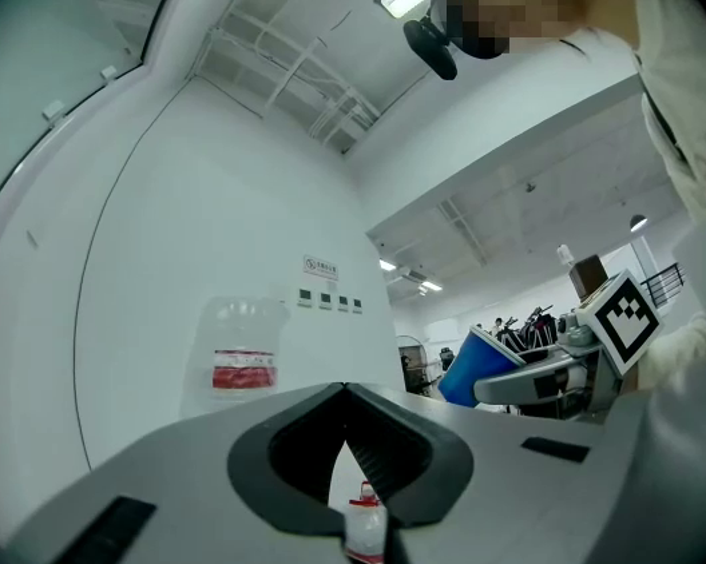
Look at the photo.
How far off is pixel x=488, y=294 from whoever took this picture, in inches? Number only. 202.0
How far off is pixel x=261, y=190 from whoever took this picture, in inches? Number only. 43.6
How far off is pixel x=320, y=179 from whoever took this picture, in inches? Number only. 65.1
